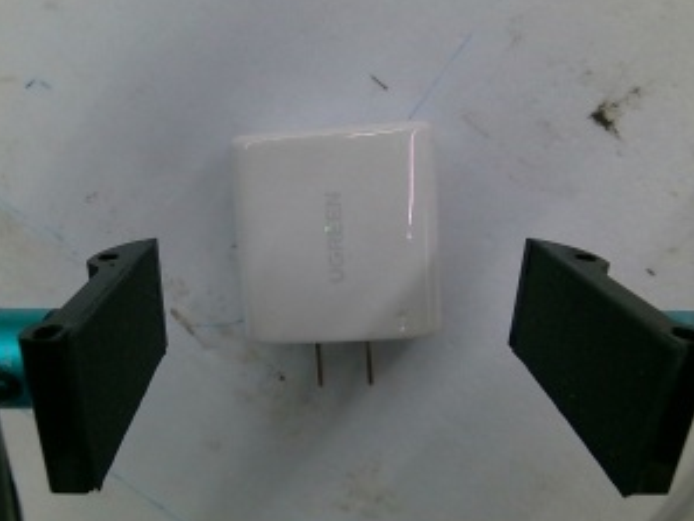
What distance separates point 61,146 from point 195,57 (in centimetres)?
4.6

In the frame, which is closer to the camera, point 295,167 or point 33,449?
point 295,167

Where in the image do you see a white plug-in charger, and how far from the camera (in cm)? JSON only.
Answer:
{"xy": [337, 234], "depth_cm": 12.0}

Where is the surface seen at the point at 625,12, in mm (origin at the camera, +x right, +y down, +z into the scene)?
(68, -62, 134)

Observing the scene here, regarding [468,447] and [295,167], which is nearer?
[295,167]

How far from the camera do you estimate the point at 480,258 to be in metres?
0.143

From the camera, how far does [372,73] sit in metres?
0.135

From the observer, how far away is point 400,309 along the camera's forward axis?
0.406 feet

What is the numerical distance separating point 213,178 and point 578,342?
9.7 cm

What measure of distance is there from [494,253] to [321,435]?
0.238ft

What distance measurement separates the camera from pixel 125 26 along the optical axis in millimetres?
132

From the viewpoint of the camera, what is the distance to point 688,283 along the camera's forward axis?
14.4cm

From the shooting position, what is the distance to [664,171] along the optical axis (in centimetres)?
14.0

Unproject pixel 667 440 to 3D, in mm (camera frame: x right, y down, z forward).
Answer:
(45, 26, 76)

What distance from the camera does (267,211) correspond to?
0.393ft

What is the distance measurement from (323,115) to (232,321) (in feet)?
0.207

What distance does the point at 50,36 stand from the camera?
0.132 metres
